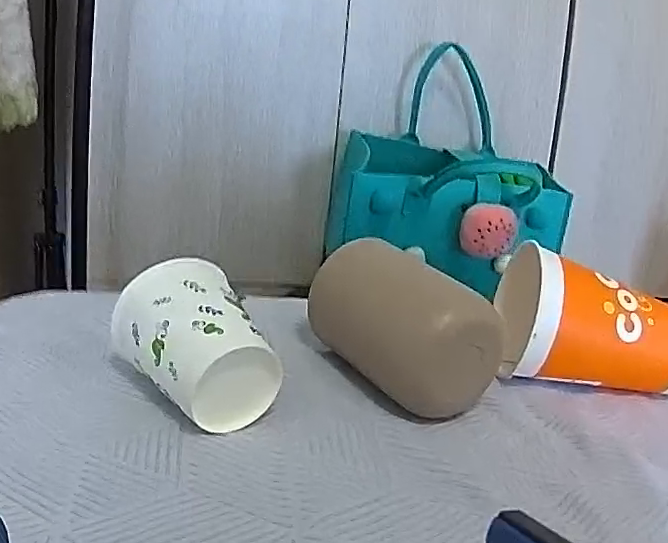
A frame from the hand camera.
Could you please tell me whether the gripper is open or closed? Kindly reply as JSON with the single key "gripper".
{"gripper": "open"}

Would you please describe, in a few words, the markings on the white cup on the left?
Small green and grey leaf-like prints

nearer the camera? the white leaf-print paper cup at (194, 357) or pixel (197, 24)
Closer: the white leaf-print paper cup at (194, 357)

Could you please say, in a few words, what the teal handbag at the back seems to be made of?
Felt or a similar fabric

